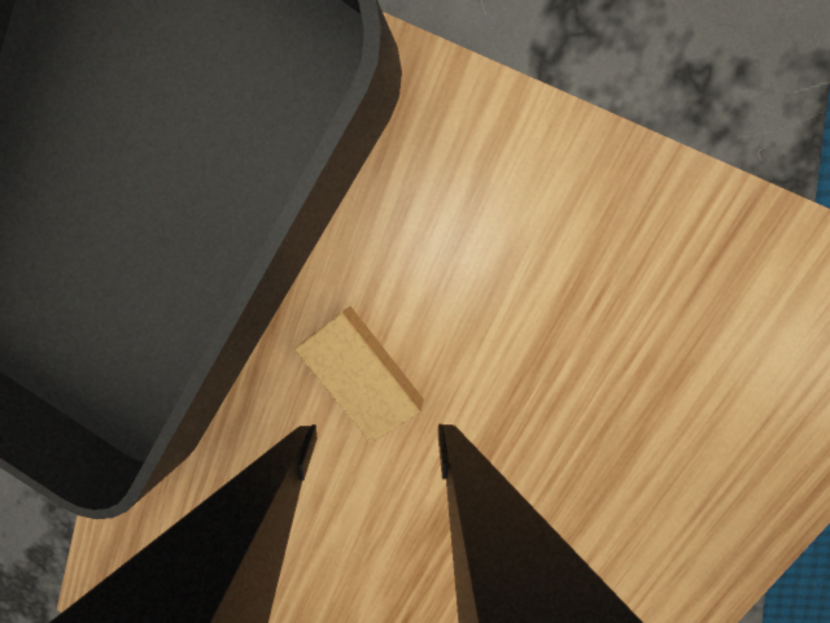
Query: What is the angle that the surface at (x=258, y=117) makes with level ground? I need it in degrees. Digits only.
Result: 0
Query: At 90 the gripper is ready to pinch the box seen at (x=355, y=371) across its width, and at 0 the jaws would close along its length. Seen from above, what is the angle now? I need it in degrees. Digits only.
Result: 53
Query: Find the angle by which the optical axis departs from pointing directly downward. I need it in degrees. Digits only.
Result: 16
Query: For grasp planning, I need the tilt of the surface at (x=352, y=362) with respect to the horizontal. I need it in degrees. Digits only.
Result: 0
